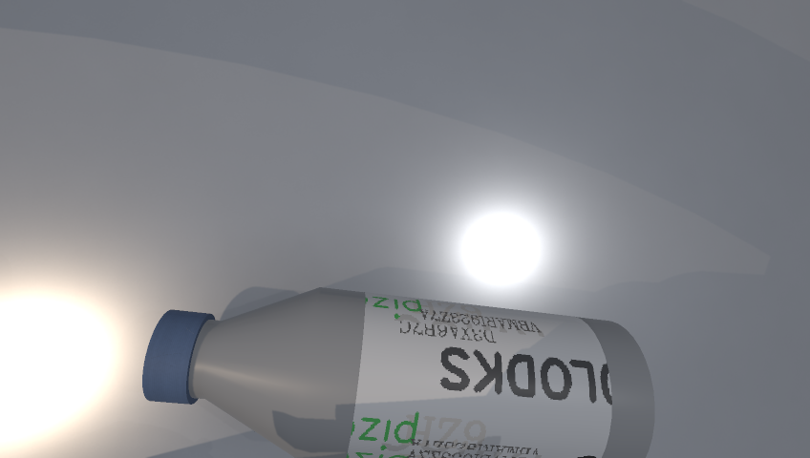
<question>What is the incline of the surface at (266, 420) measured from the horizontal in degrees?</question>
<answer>40°</answer>
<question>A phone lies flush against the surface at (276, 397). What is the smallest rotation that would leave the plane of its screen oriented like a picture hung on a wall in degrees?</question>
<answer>63°</answer>
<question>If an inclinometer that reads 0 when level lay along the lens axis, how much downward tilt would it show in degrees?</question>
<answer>81°</answer>
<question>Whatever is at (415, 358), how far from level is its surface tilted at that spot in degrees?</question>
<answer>23°</answer>
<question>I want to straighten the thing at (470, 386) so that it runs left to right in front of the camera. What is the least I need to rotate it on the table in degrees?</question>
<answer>7°</answer>
